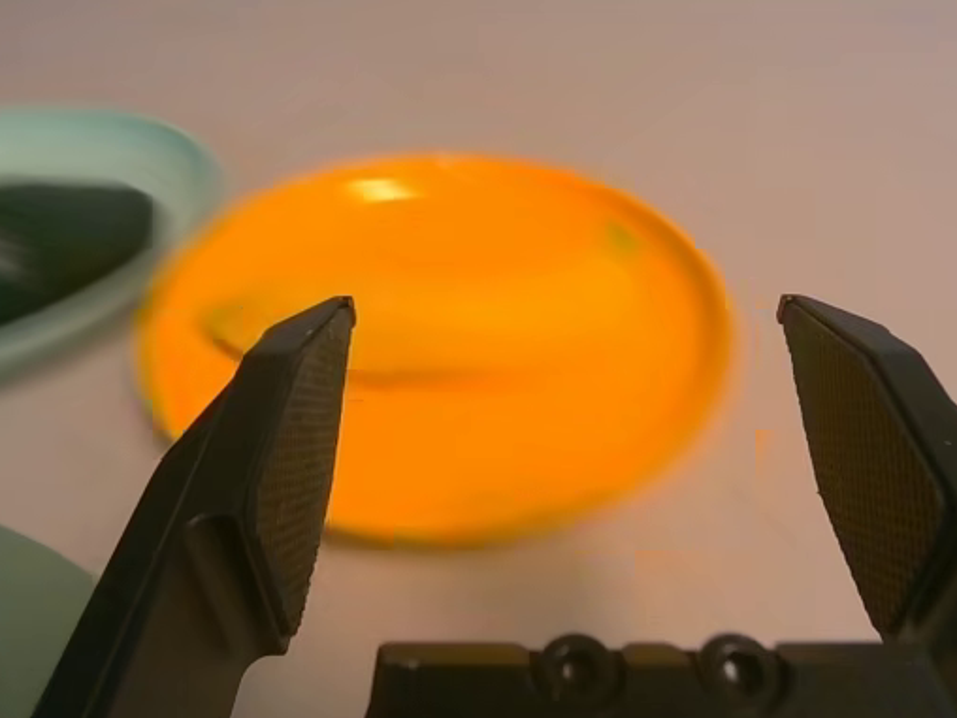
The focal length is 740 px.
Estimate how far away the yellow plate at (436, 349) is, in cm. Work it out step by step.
Physical span ≈ 19.0 cm
Edges: (140, 349), (729, 349)
Span in the image = 729 - 140 = 589 px
Distance = focal length * physical span / span in the image = 740 * 19.0 / 589 = 23.9 cm
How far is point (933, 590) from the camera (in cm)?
8.2
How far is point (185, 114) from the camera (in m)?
0.391
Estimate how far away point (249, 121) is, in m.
0.388
